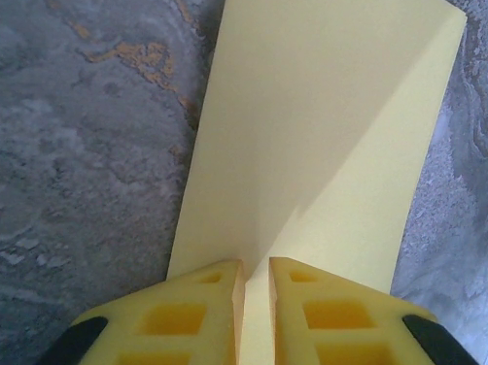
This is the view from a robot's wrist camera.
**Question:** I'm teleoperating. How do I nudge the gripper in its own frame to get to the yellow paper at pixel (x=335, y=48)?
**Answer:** 20 millimetres to the right, 51 millimetres up, 23 millimetres forward

